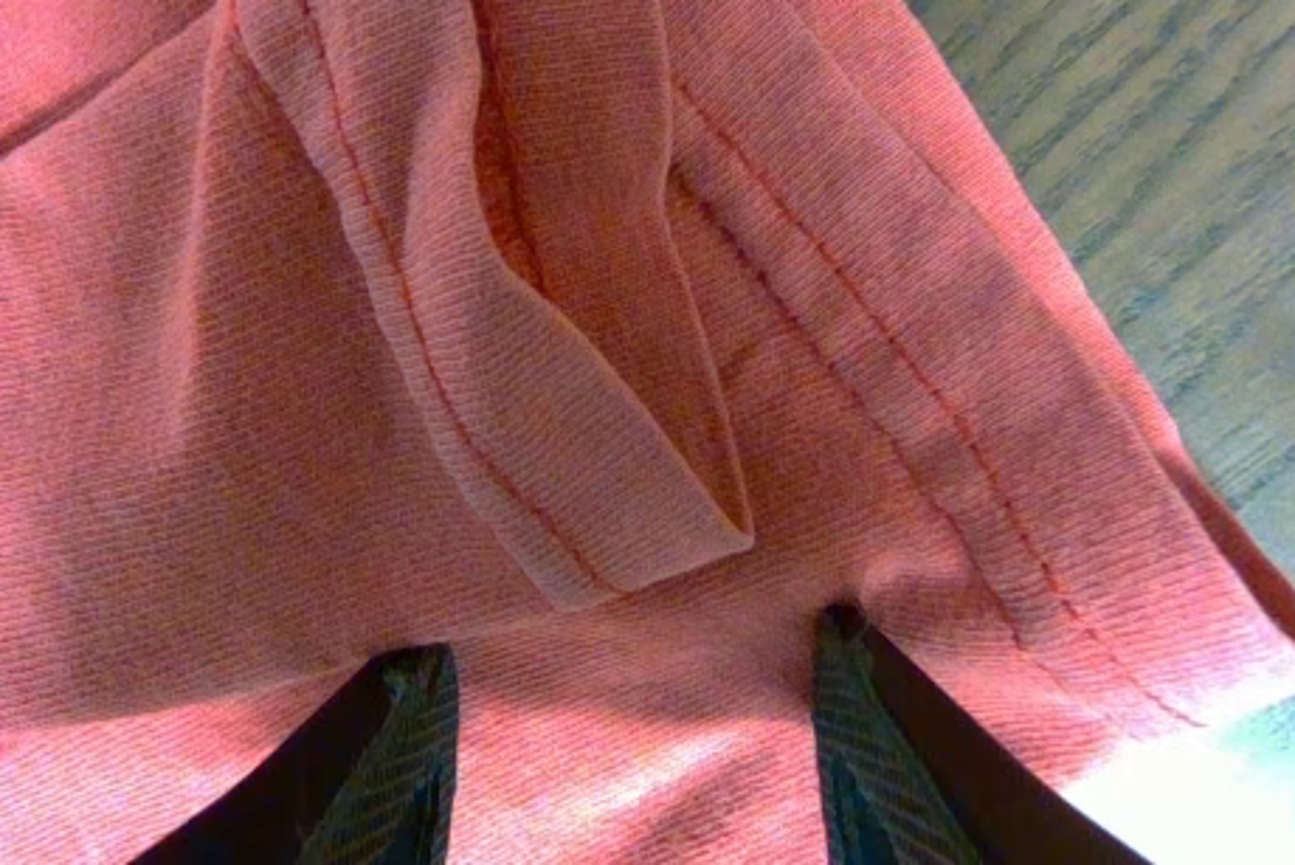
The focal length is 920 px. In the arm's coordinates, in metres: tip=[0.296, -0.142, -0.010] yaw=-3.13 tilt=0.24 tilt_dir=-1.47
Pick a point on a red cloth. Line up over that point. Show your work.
Red cloth: at (403, 269)
Spot straight below the gripper: (629, 683)
Offset right in the image ≈ -0.021 m
Offset up in the image ≈ 0.043 m
Image right, in the arm's axes = (cos(yaw), sin(yaw)) = (cos(-3.13), sin(-3.13)) = (-1.000, -0.012)
Image up, in the arm's axes = (-sin(yaw), cos(yaw)) = (0.012, -1.000)
Move = offset right * image right + offset up * image up = -0.021 * (-1.000, -0.012) + 0.043 * (0.012, -1.000) = (0.022, -0.043) m
New position = tip + move = (0.296, -0.142) + (0.022, -0.043) = (0.318, -0.185) m
Length of the move = sqrt(0.022^2 + (-0.043)^2) = 0.048 m
Already lined up (within 0.02 m)? 0.048 >= 0.02, so no
